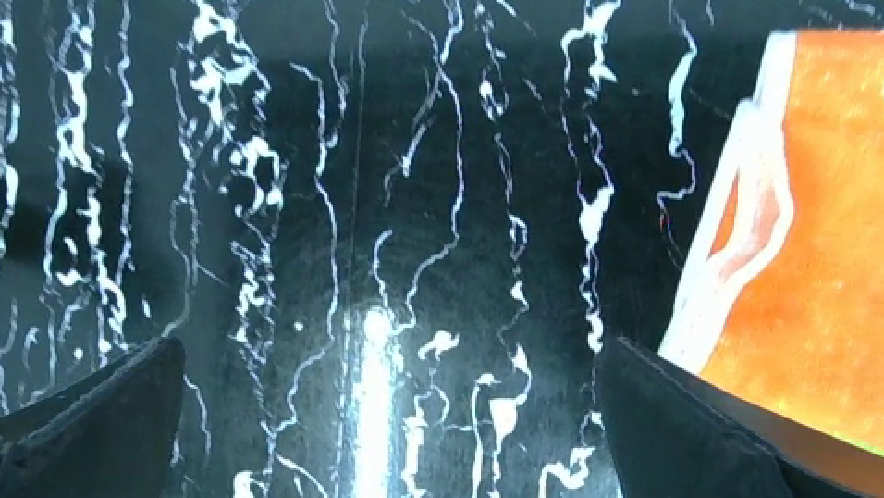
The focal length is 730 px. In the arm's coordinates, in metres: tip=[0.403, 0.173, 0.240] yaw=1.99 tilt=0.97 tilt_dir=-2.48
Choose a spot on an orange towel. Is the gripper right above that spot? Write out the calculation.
Orange towel: at (827, 304)
Going straight down, the gripper lands at: (545, 326)
Offset right in the picture ≈ 0.103 m
Offset up in the picture ≈ 0.010 m
Picture right, in the arm's axes = (cos(yaw), sin(yaw)) = (cos(1.99), sin(1.99)) = (-0.407, 0.913)
Picture up, in the arm's axes = (-sin(yaw), cos(yaw)) = (-0.913, -0.407)
Move = offset right × picture right + offset up × picture up = 0.103 × (-0.407, 0.913) + 0.010 × (-0.913, -0.407) = (-0.051, 0.090) m
New position = tip + move = (0.403, 0.173) + (-0.051, 0.090) = (0.352, 0.263) m
Distance to move = √((-0.051)² + 0.090²) = 0.103 m
Lined up (within 0.02 m)? 0.103 ≥ 0.02, so no
